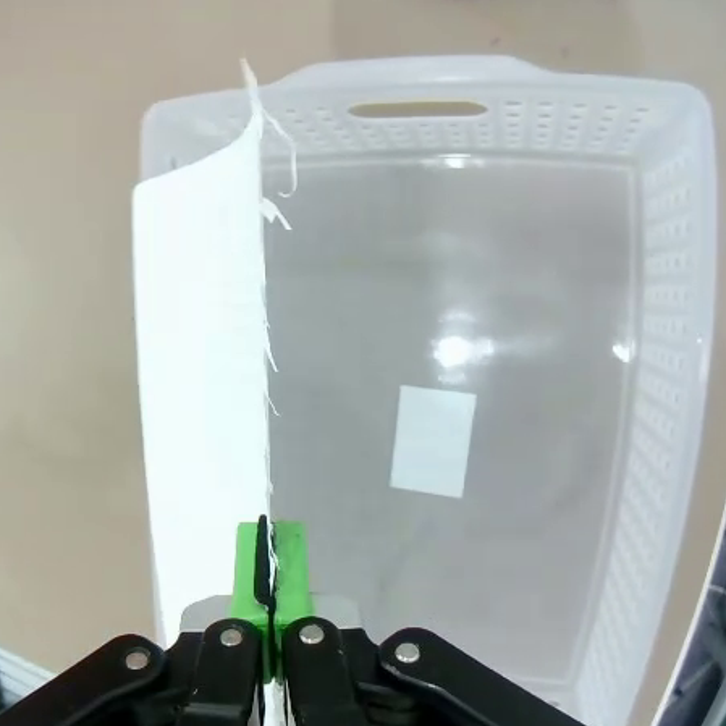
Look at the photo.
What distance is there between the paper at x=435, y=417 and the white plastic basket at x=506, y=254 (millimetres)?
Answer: Straight line: 82 mm.
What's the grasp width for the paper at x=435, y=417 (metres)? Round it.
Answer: Approximately 0.03 m.
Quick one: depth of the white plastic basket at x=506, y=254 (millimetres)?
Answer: Roughly 244 mm.
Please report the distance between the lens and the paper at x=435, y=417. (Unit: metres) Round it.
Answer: Depth: 0.27 m.
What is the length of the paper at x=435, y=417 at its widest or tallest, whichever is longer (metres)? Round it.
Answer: I'd say 0.05 m.
